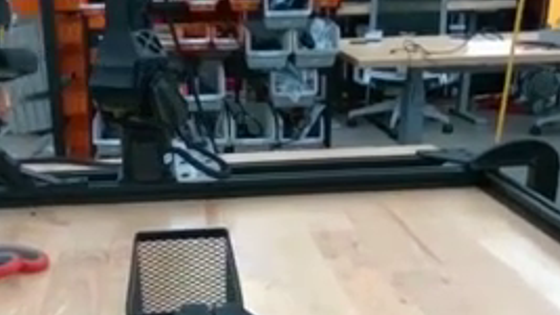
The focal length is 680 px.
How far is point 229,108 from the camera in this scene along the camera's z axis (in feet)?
7.837

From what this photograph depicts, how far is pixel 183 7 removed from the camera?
229.5 centimetres

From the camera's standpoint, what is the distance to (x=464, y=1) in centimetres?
389.3

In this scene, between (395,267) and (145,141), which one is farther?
(145,141)

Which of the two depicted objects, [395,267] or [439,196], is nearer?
[395,267]

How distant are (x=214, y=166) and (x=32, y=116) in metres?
2.185

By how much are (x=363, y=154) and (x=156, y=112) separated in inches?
11.10

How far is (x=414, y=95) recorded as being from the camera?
2672 mm

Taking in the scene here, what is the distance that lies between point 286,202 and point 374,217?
0.309 feet

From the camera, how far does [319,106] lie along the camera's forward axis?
2.383m

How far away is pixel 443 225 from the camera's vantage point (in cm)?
68.8

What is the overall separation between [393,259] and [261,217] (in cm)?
14.8

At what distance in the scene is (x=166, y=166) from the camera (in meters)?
0.760

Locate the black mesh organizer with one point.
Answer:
(170, 288)

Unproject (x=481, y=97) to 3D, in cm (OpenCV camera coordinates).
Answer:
(114.5, -33.8, 434.0)

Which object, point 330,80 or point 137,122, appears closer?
point 137,122

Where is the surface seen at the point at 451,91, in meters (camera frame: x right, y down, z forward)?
(0.984, -0.380, 4.354)

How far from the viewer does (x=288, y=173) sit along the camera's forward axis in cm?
78.5
